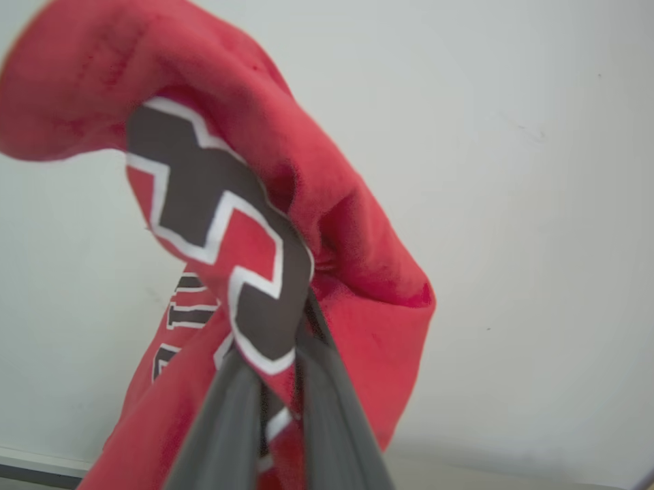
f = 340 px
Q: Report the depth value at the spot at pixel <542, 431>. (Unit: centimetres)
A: 62.2 centimetres
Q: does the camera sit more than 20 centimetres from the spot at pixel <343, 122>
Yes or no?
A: yes
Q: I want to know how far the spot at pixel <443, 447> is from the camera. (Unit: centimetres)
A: 59.2 centimetres
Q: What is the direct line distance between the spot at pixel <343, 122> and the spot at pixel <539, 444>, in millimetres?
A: 693 millimetres
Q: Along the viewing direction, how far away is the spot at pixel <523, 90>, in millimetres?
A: 431 millimetres
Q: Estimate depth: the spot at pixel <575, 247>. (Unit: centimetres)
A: 51.2 centimetres
